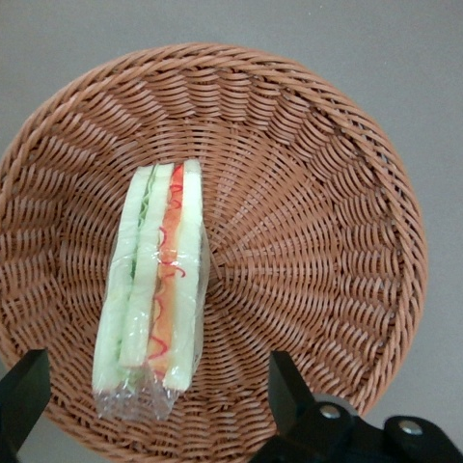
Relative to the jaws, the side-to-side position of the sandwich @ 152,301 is 0.7 centimeters to the left.
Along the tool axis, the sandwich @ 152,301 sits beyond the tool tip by 3.2 centimeters.
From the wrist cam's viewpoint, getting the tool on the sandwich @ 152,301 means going up.
